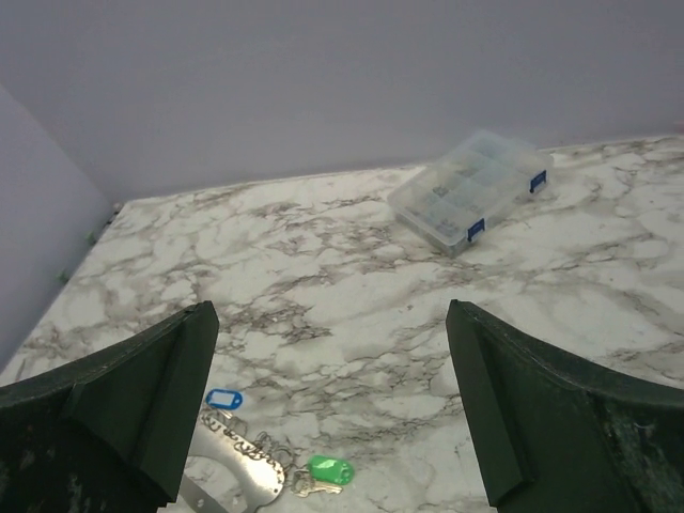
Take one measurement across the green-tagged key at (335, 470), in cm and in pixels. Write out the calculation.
Actual size ≈ 4.7 cm
Opposite edges: (308, 465), (352, 474)
Apparent size = √((352 − 308)² + (474 − 465)²) = 45 px
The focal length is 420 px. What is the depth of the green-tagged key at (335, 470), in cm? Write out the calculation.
Depth = focal length × actual size / apparent size = 420 × 4.7 / 45 = 43.9 cm
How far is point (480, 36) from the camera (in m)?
0.548
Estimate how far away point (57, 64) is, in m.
0.695
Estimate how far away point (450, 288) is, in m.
0.528
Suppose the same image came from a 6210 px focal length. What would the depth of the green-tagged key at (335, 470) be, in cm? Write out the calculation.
Depth = focal length × actual size / apparent size = 6210 × 4.7 / 45 = 648.6 cm
